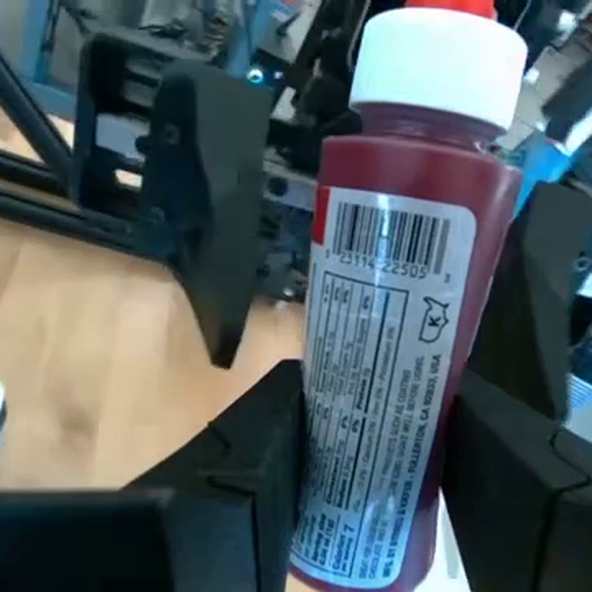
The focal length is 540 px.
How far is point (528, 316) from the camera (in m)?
0.128
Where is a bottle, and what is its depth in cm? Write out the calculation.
Pixel: (397, 329)
Endpoints: (308, 285), (484, 304)
Span in the image = √((484 - 308)² + (304 - 285)²) = 177 px
Actual span ≈ 2.9 cm
Distance = focal length · actual span / span in the image = 540 · 2.9 / 177 = 8.8 cm
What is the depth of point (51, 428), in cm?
39.2
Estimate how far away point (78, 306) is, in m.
0.472
